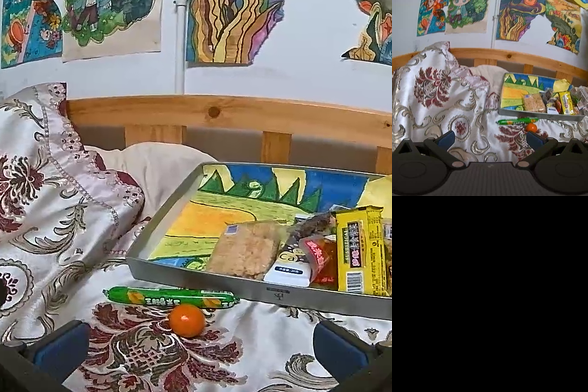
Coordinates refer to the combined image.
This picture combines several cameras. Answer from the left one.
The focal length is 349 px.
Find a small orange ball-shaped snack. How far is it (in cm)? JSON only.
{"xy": [187, 320], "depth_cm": 31.4}
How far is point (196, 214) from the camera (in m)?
0.52
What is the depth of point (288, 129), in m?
0.52
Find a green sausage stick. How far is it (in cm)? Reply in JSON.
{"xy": [171, 297], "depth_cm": 35.8}
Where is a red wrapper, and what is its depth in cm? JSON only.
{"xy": [320, 255], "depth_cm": 32.4}
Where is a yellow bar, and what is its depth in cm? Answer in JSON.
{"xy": [359, 254], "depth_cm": 32.6}
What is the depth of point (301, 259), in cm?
35.5
